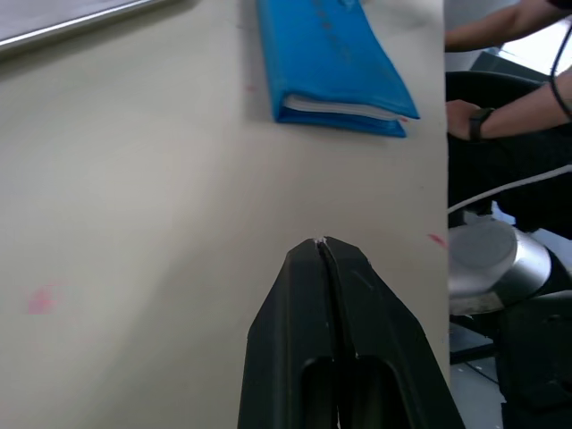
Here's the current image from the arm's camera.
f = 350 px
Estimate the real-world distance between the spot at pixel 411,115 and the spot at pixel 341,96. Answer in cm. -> It's about 4.4 centimetres.
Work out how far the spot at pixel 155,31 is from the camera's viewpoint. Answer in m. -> Close to 0.213 metres.
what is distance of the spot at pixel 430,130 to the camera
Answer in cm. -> The camera is 22.2 centimetres from the spot at pixel 430,130.
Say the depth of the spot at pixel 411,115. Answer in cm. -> Maybe 19.5 centimetres.
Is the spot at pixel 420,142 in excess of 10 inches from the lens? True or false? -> False.
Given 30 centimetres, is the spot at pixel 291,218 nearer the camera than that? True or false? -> True.
